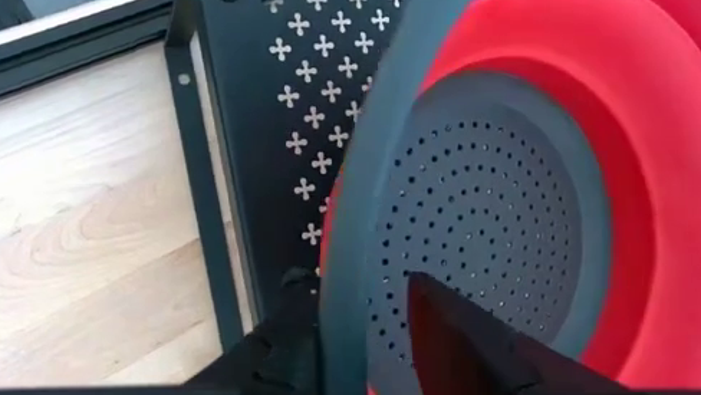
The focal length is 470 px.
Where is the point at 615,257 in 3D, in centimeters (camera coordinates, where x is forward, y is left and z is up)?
(19.3, -10.7, -2.5)

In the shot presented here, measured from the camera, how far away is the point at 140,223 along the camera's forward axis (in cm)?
25.6

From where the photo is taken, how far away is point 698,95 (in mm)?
160

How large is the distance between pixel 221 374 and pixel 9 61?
234mm

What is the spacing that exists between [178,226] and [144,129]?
0.058 metres

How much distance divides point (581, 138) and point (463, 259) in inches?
2.62

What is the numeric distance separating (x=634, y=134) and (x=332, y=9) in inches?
4.62

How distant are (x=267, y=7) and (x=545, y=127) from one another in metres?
0.108

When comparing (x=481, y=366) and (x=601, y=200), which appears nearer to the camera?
(x=481, y=366)

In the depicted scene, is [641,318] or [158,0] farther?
[158,0]

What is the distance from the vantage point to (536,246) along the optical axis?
0.184 m

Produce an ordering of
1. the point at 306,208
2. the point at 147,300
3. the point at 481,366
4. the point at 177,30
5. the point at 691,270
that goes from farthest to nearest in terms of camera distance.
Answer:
the point at 147,300, the point at 177,30, the point at 691,270, the point at 306,208, the point at 481,366

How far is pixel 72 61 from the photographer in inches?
9.08

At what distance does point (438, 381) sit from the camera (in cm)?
8.4

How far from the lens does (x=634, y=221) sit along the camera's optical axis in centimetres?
18.7

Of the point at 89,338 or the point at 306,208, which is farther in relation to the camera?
the point at 89,338

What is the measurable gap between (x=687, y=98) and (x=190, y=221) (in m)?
0.237

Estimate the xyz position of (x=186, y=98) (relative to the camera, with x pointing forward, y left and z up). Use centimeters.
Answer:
(26.1, 9.4, 5.6)

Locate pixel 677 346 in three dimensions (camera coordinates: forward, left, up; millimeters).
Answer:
(176, -120, -55)

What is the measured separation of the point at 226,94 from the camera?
0.144 metres

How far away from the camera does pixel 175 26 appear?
230mm

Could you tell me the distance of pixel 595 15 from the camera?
0.475 feet

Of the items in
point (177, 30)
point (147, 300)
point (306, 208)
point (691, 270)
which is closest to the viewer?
point (306, 208)
